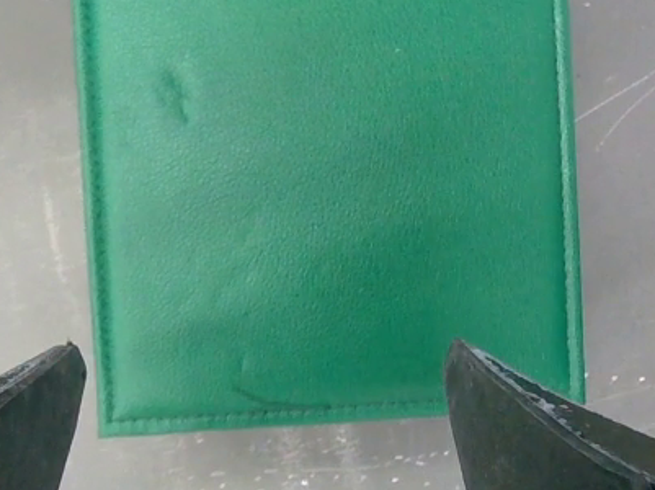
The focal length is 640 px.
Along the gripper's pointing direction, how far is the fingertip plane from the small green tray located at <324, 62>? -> 115 mm
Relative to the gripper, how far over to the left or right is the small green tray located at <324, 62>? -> right 19 mm
